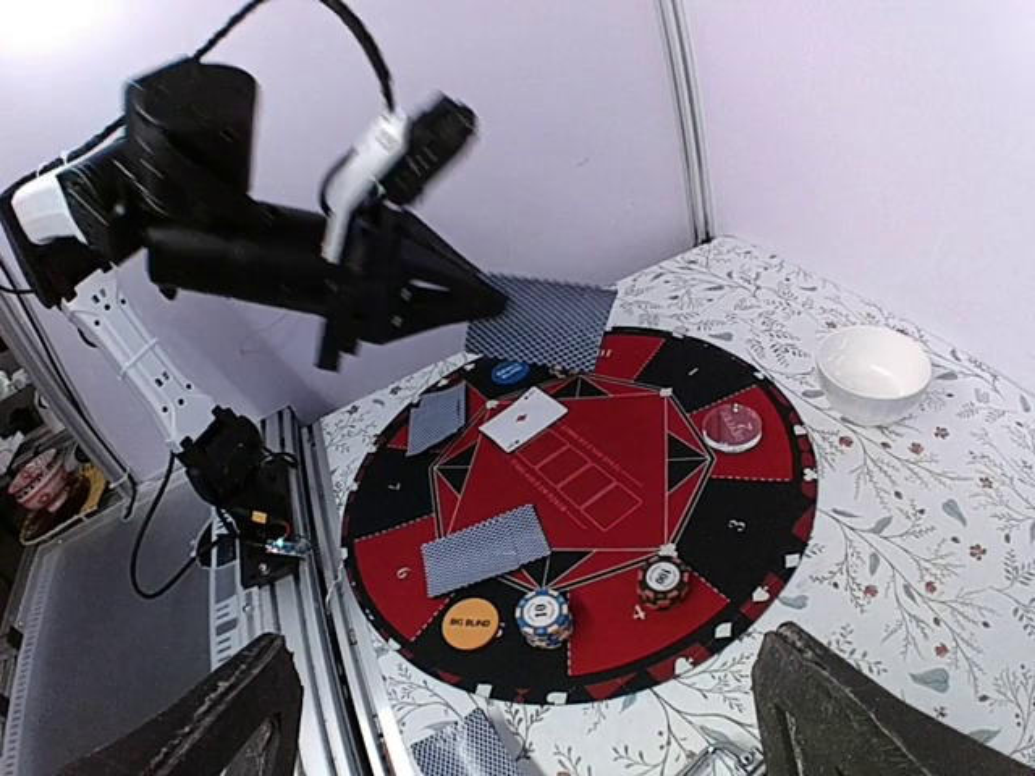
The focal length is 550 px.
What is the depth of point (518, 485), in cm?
53.7
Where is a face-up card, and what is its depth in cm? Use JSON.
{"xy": [537, 411], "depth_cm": 61.7}
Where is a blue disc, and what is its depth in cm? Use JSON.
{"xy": [511, 375], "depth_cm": 68.2}
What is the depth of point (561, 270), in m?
0.841
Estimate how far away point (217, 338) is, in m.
0.677
